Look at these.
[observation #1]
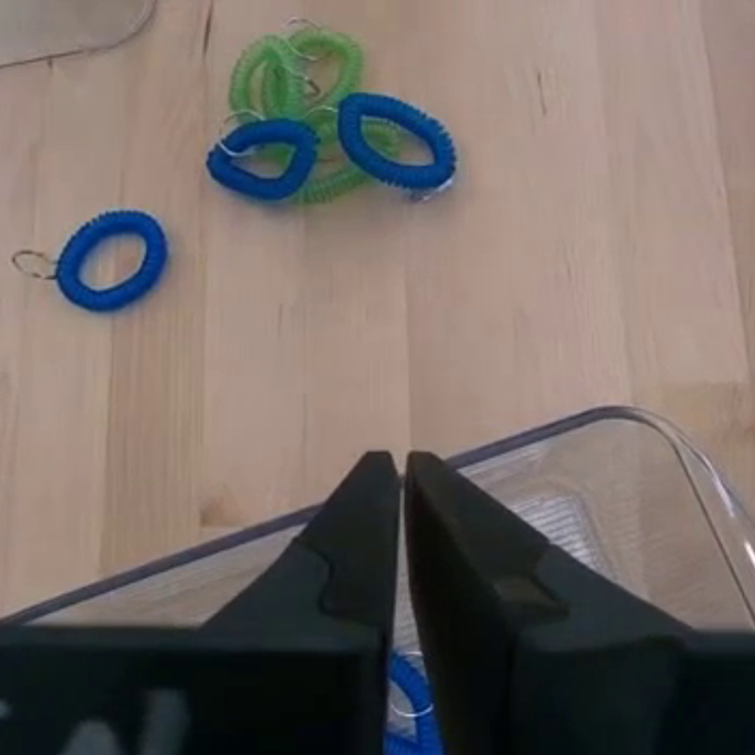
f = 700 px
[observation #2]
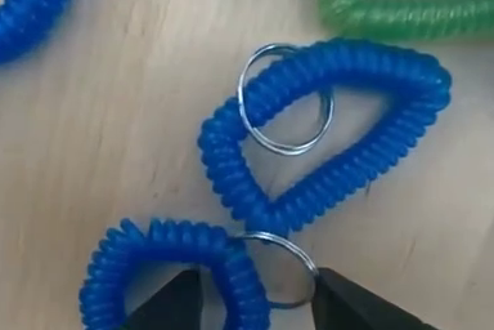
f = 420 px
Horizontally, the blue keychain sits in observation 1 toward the left.
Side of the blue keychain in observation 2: right.
